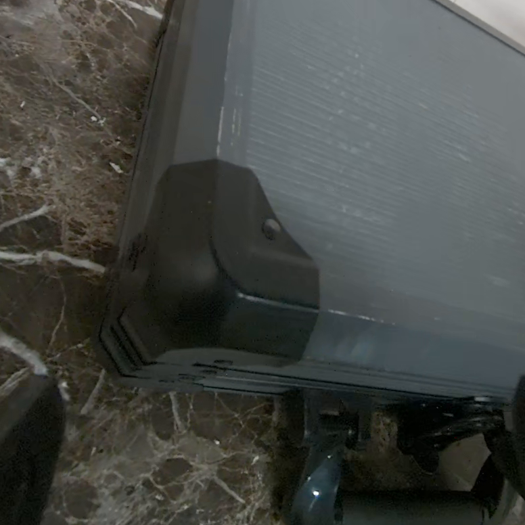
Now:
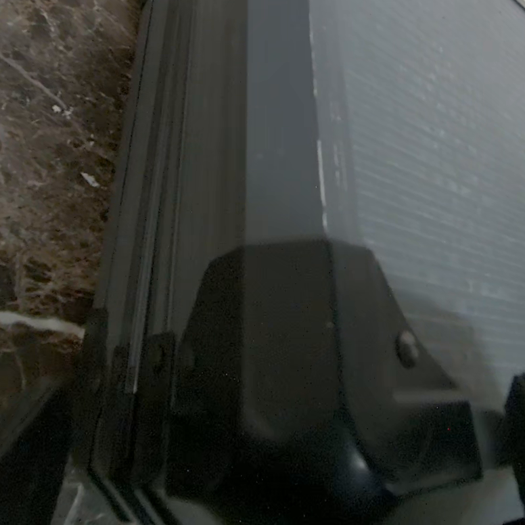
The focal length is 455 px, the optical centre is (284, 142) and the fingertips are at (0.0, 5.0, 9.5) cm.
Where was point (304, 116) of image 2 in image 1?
[216, 93]
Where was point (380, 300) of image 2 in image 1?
[253, 198]
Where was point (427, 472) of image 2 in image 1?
[269, 290]
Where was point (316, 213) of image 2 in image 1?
[213, 146]
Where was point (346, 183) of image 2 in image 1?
[240, 132]
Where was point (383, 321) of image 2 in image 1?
[253, 210]
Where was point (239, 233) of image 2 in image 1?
[172, 158]
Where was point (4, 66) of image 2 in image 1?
[59, 90]
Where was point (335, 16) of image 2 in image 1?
[252, 33]
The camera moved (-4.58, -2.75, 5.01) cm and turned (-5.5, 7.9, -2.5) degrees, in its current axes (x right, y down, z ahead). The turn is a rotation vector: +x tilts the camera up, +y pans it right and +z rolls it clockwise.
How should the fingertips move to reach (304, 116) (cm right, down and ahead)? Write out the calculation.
Same point in image 1: (216, 93)
Lens distortion: small
Without the rotation = (216, 93) rotated by (5.5, -7.9, 2.5) degrees = (152, 41)
Parallax in x = 152 − 304 = -152 px
Pixels from centre = 152 − 284 = -132 px
Depth = (focal length × move right − pixels from centre × move ahead) ÷ parallax = (455 × (-4.58) − (-132) × 5.01) ÷ (-152) = (-2083.9 − (-661.32)) ÷ (-152) = -1422.58 ÷ (-152) = 9.4 cm
Right of the camera = (x − centre x) × depth ÷ focal length = (304 − 284) × 9.4 ÷ 455 = 0.4 cm
Down from the camera = (y − centre y) × depth ÷ focal length = (116 − 142) × 9.4 ÷ 455 = -0.5 cm
From the fingertips = (right, down, depth) − fingertips = (0.4, -0.5, 9.4) − (0.0, 5.0, 9.5) = (0.4, -5.5, -0.1) cm
Would closing now pinch that exact spot? no
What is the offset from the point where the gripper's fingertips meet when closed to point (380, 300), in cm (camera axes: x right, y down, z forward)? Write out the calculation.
Same point in image 1: (253, 198)
Lens distortion: small
Without the rotation = (253, 198) rotated by (5.5, -7.9, 2.5) degrees = (188, 152)
Parallax in x = 188 − 380 = -192 px
Pixels from centre = 188 − 284 = -96 px
Depth = (focal length × move right − pixels from centre × move ahead) ÷ parallax = (455 × (-4.58) − (-96) × 5.01) ÷ (-192) = (-2083.9 − (-480.96)) ÷ (-192) = -1602.94 ÷ (-192) = 8.3 cm
Right of the camera ≈ 1.8 cm
Down from the camera ≈ 2.7 cm
From the fingertips = (right, down, depth) − fingertips = (1.8, 2.7, 8.3) − (0.0, 5.0, 9.5) = (1.8, -2.3, -1.2) cm
Would closing now pinch that exact spot? no
